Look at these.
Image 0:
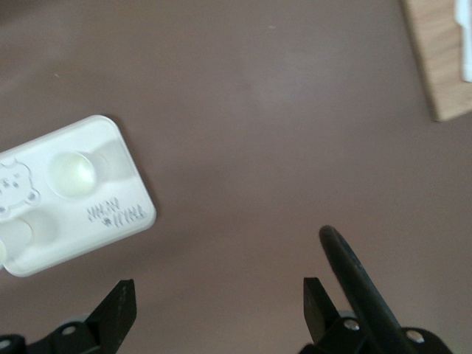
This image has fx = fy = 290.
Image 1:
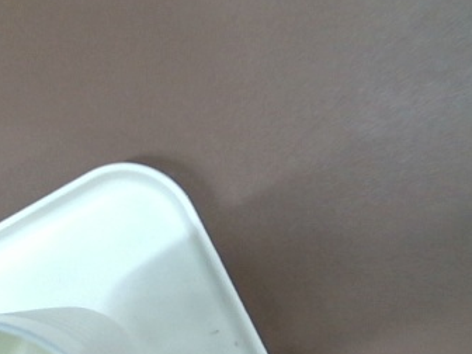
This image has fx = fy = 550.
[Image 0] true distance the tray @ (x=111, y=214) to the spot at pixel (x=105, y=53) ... 28.9 cm.
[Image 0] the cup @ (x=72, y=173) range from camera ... 52.1 cm.
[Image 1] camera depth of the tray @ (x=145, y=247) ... 23.5 cm.
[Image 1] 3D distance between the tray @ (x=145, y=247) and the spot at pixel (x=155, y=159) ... 3.9 cm.
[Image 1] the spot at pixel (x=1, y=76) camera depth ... 24.9 cm.
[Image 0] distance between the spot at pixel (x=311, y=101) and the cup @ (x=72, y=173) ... 45.8 cm.
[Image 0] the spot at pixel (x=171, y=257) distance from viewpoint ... 55.7 cm.
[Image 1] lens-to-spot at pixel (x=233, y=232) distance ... 23.6 cm.
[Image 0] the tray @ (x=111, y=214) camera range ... 53.6 cm.
